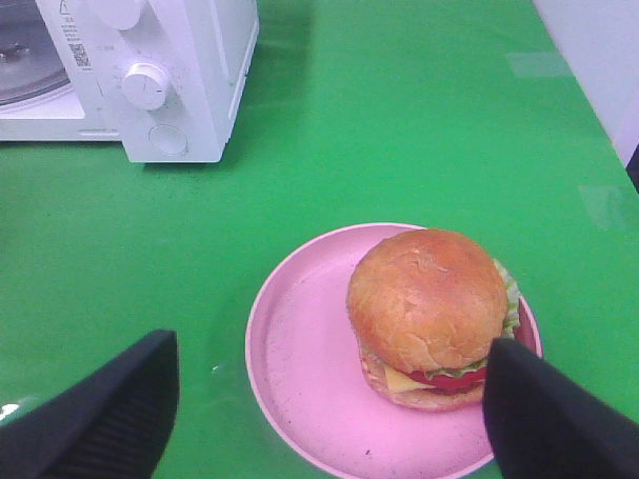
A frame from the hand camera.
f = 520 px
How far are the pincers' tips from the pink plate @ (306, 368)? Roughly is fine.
0.27 m away.
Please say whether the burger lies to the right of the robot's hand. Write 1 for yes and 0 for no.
1
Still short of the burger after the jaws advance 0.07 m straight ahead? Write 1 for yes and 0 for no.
1
